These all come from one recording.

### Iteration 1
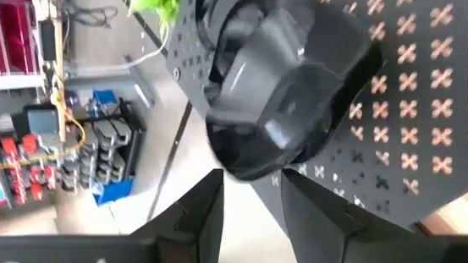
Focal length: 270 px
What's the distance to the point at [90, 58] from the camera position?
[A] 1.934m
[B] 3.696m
[B]
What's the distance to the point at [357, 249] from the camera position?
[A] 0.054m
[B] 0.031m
[A]
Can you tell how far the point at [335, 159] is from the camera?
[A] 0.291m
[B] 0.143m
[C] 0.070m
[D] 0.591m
[B]

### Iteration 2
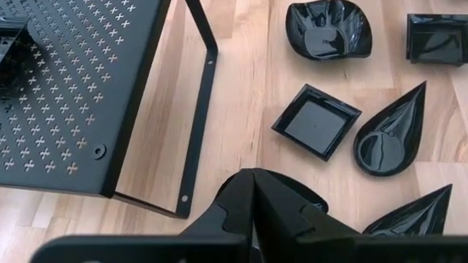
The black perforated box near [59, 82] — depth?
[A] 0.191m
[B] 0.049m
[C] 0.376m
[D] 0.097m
[A]
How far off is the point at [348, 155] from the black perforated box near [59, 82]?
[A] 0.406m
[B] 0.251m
[B]
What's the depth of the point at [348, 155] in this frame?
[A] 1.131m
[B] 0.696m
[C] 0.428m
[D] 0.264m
[D]

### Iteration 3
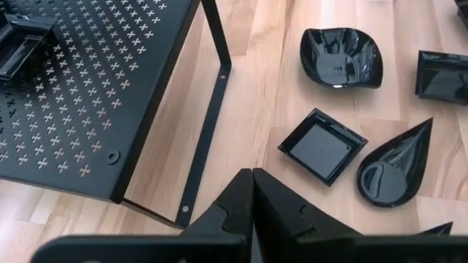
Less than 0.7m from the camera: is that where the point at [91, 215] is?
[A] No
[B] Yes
[B]

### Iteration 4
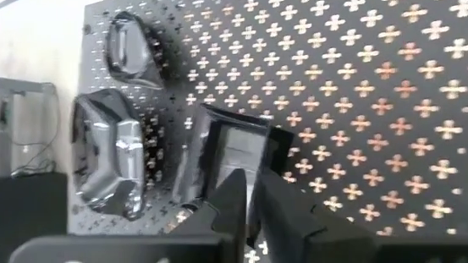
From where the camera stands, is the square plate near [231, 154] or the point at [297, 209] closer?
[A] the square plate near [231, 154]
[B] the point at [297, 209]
[B]
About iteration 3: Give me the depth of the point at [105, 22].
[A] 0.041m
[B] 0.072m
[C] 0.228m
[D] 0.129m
[C]
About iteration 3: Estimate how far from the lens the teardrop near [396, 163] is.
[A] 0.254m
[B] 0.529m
[A]
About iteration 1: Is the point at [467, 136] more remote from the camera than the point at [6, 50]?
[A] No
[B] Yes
[A]
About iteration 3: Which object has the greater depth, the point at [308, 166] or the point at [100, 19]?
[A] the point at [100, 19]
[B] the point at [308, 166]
[B]
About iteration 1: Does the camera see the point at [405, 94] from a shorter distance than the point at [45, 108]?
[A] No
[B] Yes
[B]
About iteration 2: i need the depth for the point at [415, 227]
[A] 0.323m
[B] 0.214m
[B]
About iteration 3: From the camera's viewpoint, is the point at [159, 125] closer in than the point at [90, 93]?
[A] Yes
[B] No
[B]
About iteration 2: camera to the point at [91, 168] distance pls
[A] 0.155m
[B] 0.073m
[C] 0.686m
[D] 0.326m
[A]
